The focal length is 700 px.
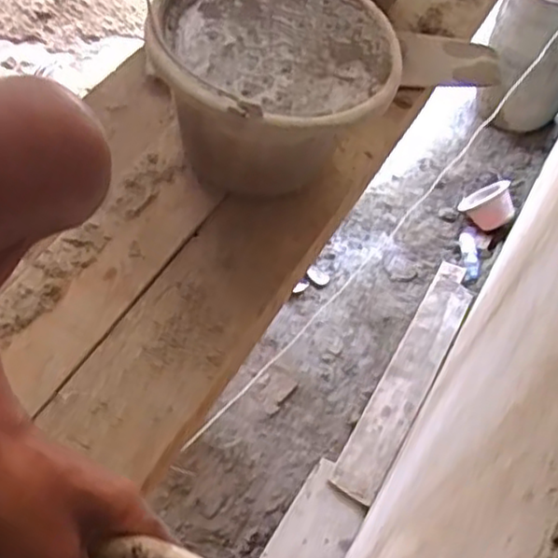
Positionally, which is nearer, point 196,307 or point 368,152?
point 196,307

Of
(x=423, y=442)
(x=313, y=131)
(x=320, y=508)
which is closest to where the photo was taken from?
(x=313, y=131)

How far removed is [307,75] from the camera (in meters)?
0.69

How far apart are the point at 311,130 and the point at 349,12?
16.3 centimetres

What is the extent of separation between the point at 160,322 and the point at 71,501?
404mm

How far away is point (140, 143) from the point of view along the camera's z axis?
0.84m

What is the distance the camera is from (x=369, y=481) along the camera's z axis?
260.0 cm

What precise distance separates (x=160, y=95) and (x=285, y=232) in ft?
0.84

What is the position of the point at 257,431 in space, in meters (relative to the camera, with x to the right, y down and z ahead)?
(-0.088, 0.602, 2.768)

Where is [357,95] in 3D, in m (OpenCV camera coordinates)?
(0.076, -0.179, 0.695)

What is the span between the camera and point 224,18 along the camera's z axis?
732 millimetres

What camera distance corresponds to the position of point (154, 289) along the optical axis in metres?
0.73

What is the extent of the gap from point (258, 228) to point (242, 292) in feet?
0.29

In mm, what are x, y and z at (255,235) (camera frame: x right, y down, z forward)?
(-27, -48, 783)

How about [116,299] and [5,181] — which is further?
[116,299]

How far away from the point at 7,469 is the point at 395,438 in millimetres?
2583

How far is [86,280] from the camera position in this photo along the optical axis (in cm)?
73.3

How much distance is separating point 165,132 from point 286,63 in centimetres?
22.4

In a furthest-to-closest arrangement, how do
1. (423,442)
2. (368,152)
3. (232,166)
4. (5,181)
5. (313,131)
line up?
(423,442) > (368,152) > (232,166) > (313,131) > (5,181)

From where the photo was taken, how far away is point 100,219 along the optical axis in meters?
0.76

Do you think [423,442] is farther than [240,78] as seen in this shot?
Yes

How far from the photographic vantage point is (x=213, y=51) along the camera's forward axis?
0.71 metres

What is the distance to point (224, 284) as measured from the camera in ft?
2.44
